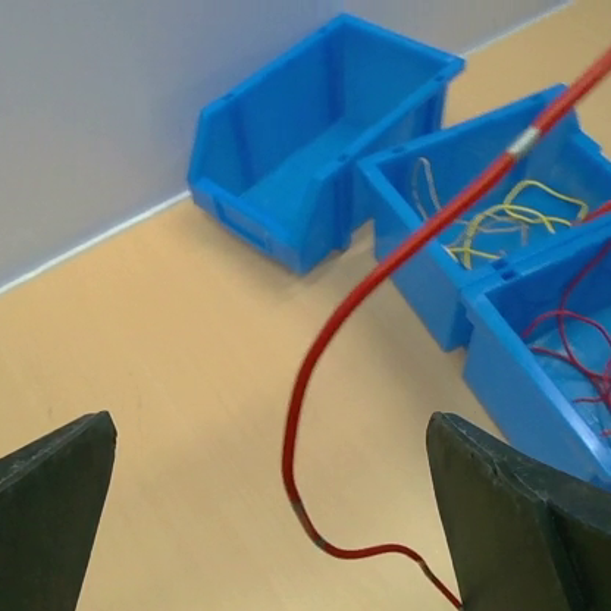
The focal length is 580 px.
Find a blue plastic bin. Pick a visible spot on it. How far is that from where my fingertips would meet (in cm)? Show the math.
Where the fingertips would meet: pixel (269, 423), depth ≈ 14.9 cm
Blue plastic bin: pixel (357, 88), depth ≈ 61.7 cm
Forward = object depth − fingertip depth = 61.7 − 14.9 = 46.8 cm
Right of the fingertips ≈ 7.6 cm
Down from the fingertips ≈ -31.0 cm
Distance = √(forward² + right² + down²) = √(46.8² + 7.6² + (-31.0)²) = 56.6 cm
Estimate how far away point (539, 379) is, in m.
0.355
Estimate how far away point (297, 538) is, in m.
0.425
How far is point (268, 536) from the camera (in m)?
0.428
